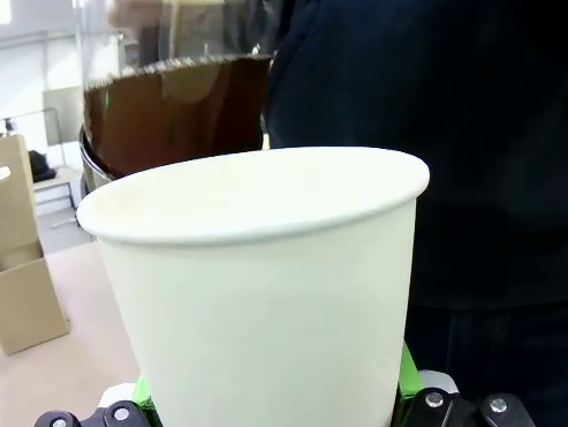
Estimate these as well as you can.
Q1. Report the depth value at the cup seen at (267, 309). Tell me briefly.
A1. That's 2.7 inches.

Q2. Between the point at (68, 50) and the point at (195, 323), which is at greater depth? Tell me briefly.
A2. The point at (68, 50) is the more distant one.

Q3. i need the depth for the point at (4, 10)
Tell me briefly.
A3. Its depth is about 138.0 inches.

